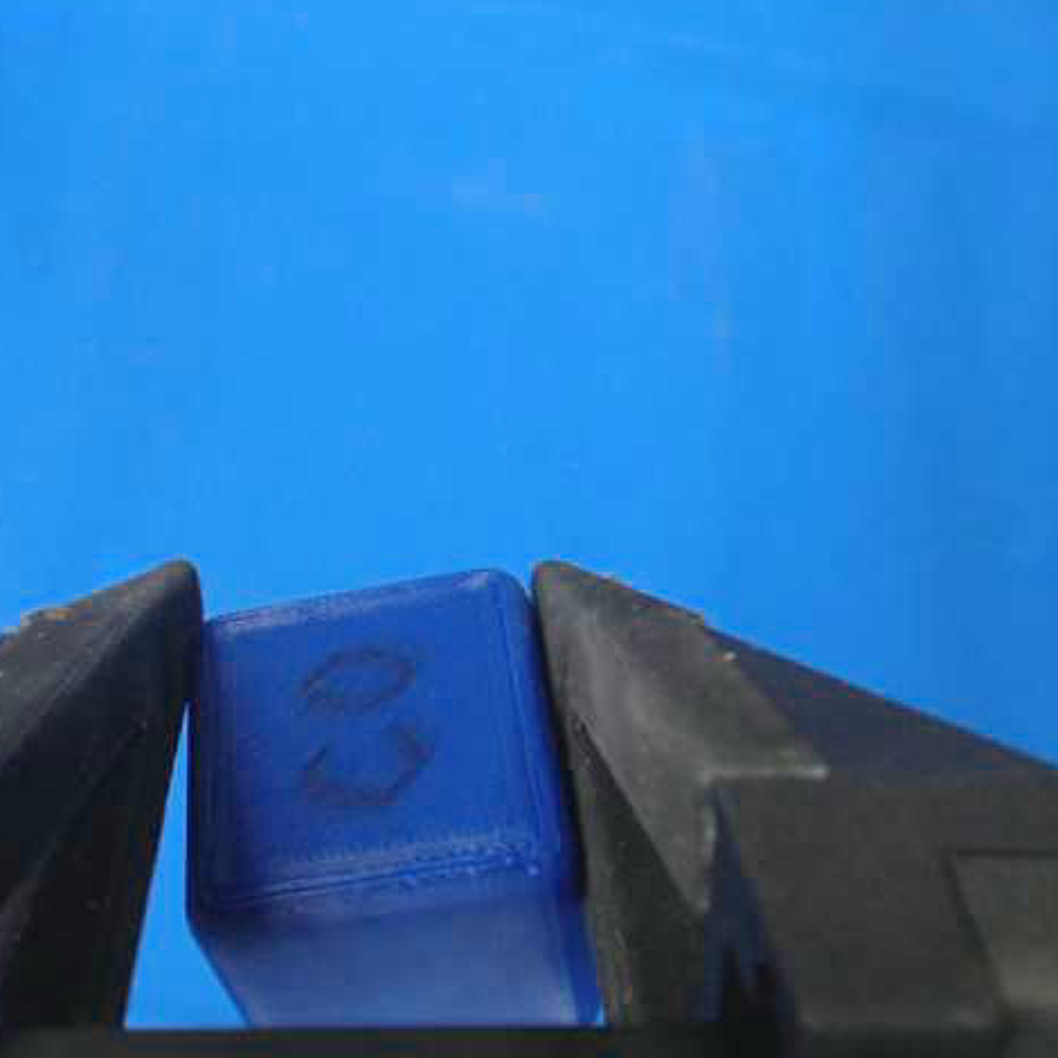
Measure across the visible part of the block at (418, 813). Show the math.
Actual size ≈ 3.3 cm
Edge pixels: (188, 850), (562, 791)
Size in pixels = √((562 - 188)² + (850 - 791)²) = 379 px
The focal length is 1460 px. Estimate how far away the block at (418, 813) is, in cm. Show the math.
Distance from the camera = focal length · actual size / size in pixels = 1460 · 3.3 / 379 = 12.7 cm
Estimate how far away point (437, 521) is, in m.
0.37
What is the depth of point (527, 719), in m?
0.13
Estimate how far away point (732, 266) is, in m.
0.41
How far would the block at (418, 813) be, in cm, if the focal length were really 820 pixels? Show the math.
Distance from the camera = focal length · actual size / size in pixels = 820 · 3.3 / 379 = 7.1 cm
